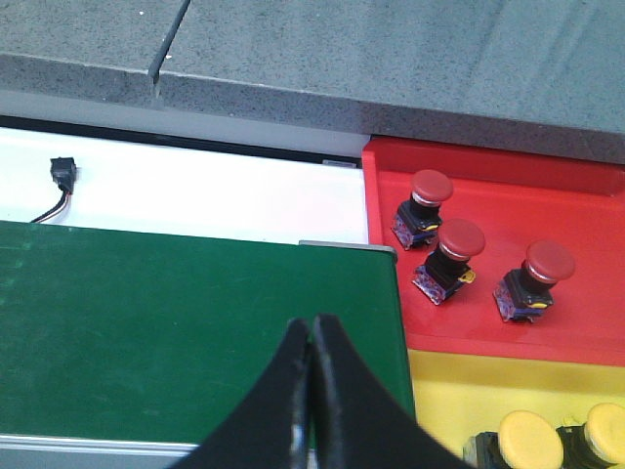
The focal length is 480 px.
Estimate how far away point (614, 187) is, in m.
0.54
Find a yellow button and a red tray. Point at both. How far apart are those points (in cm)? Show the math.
Yellow button: pixel (530, 445), depth ≈ 28.2 cm
Red tray: pixel (523, 199), depth ≈ 53.7 cm
Difference in the image plane ≈ 18.9 cm
Depth difference = 53.7 - 28.2 = 25.5 cm
Straight-line distance = sqrt(difference in the image plane^2 + depth difference^2) = sqrt(18.9^2 + 25.5^2) = 31.7 cm
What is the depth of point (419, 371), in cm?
37.8
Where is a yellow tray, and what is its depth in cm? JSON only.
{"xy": [465, 393], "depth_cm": 37.9}
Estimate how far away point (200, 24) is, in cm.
52.1
